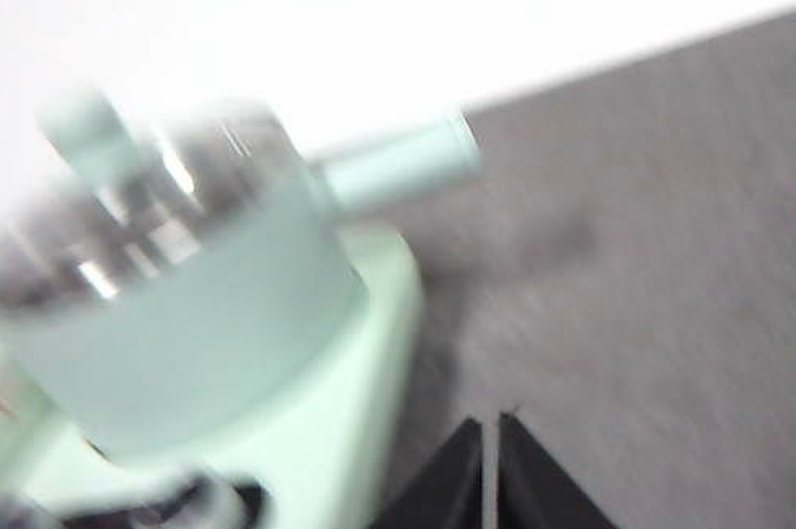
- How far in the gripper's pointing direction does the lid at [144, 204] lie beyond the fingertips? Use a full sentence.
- Along the gripper's pointing direction, the lid at [144, 204] lies ahead of the fingertips by 210 mm.
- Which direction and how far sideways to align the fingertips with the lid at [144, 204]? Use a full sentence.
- The lateral shift required before the jaws line up with the lid at [144, 204] is 153 mm to the left.
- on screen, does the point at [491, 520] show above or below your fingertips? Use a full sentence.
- The point at [491, 520] appears below the fingertips in the frame.
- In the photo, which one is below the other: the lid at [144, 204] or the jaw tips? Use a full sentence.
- The jaw tips appear below the lid at [144, 204] in the photo.
